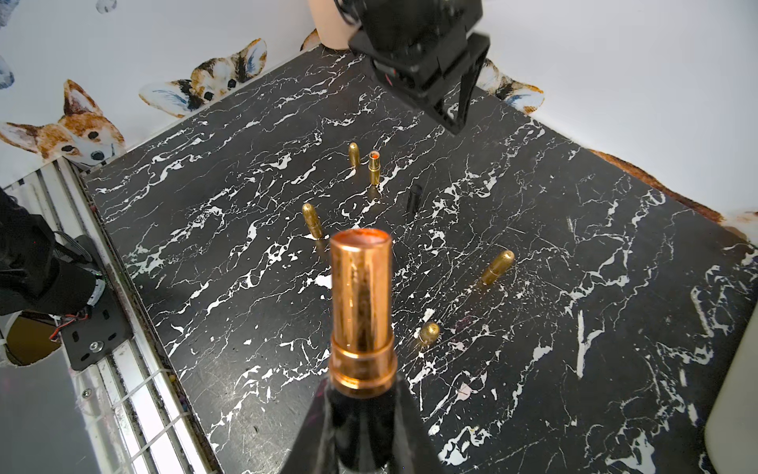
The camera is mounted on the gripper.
[request] how long is the gold lipstick tube at column 364, row 359 actually, not in the image
Use cm.
[reply] approximately 4.1 centimeters
[request] Find the true width of the gold lipstick tube at column 364, row 359. Use cm.
[reply] approximately 1.4 centimeters
